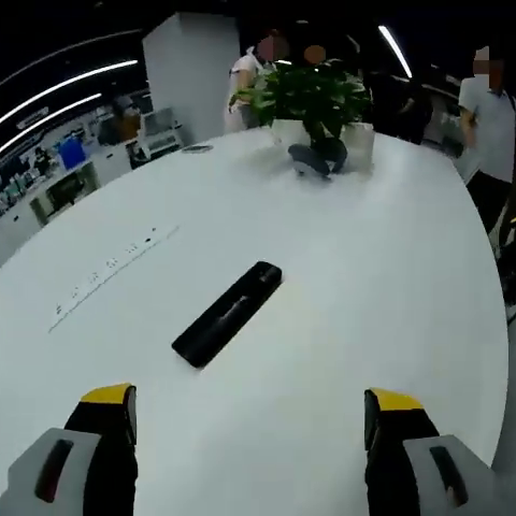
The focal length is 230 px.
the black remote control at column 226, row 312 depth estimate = 0.243 meters
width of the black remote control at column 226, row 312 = 0.041 meters
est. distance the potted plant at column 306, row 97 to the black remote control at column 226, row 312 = 0.536 meters
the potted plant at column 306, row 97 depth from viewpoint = 0.425 meters
